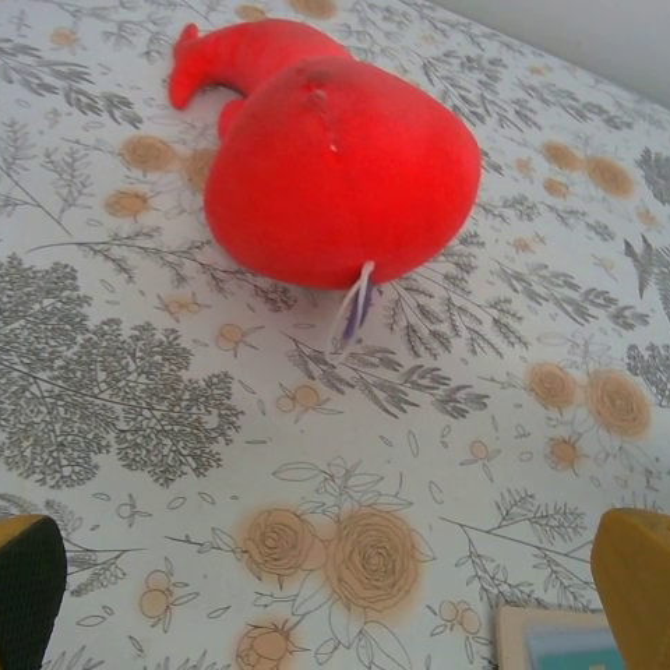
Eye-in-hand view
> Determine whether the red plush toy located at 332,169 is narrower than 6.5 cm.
No.
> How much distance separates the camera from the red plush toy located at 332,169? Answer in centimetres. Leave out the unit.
21
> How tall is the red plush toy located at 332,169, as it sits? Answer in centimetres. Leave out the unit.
10
